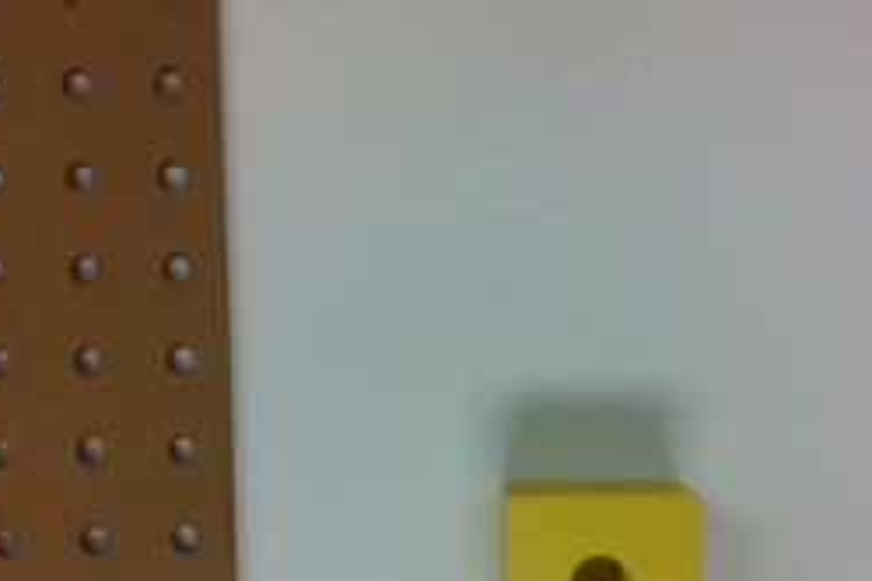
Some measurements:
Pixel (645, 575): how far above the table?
2.9 cm

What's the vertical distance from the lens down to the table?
30.3 cm

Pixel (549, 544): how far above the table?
2.9 cm

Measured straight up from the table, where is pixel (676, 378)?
0.0 cm

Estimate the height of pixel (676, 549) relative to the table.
2.9 cm

